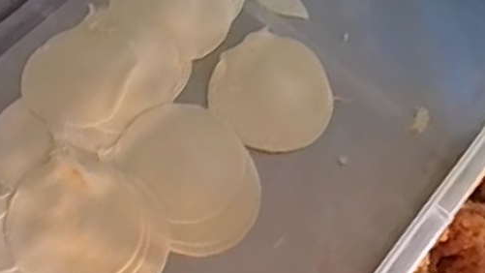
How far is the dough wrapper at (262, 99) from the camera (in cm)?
49.6
